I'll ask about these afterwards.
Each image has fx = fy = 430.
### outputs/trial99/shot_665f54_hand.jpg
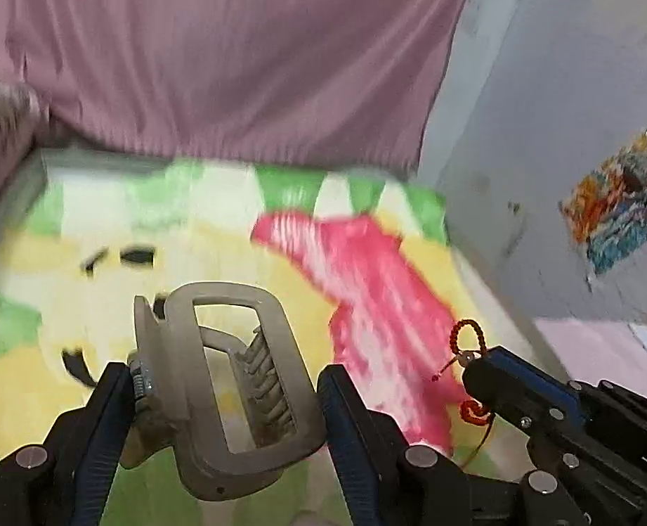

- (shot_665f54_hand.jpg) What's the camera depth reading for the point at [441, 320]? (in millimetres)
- ~315 mm.
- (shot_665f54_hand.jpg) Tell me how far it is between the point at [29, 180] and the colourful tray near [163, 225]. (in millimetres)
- ~96 mm.
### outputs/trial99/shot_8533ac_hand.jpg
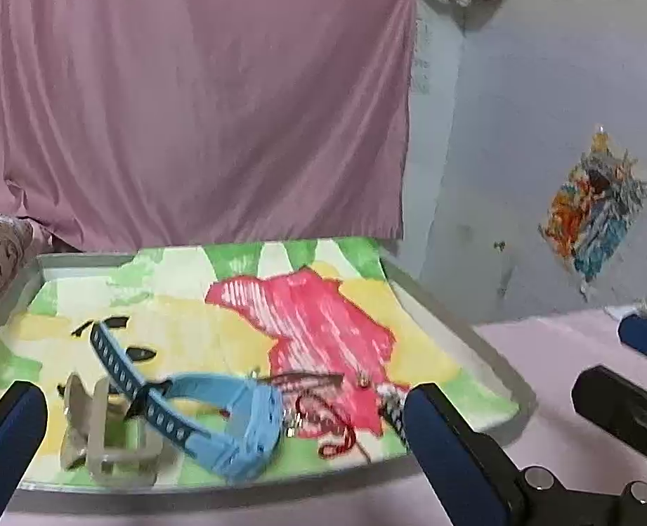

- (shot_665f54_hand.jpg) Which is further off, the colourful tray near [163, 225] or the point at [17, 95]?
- The point at [17, 95].
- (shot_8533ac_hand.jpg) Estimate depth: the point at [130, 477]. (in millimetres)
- ~166 mm.
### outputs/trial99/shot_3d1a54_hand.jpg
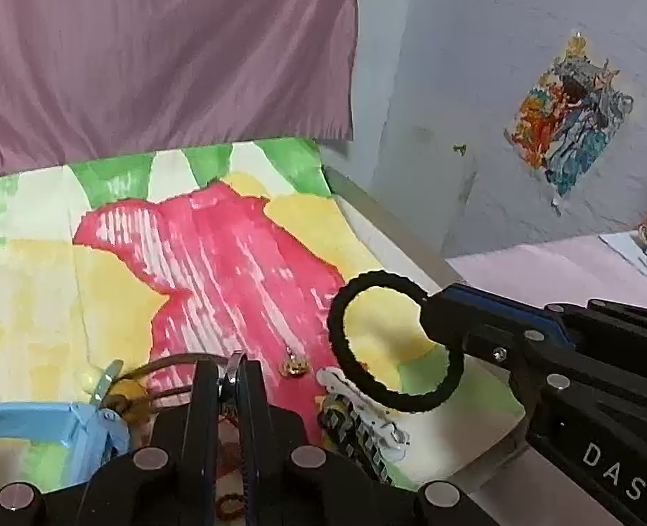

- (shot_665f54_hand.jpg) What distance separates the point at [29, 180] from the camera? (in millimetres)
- ~227 mm.
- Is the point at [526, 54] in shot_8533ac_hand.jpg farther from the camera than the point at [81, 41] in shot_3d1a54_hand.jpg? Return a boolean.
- True
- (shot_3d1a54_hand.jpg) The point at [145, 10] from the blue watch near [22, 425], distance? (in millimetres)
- ~1108 mm.
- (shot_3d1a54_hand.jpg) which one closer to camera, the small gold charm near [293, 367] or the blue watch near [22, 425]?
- The blue watch.
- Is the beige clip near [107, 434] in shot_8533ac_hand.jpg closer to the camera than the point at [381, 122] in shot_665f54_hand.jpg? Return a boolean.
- True
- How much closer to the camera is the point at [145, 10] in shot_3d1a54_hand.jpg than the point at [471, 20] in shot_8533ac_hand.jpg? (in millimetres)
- 455 mm.
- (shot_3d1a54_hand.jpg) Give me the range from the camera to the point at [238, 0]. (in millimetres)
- ~992 mm.
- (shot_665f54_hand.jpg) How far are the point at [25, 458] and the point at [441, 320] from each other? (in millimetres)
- ~293 mm.
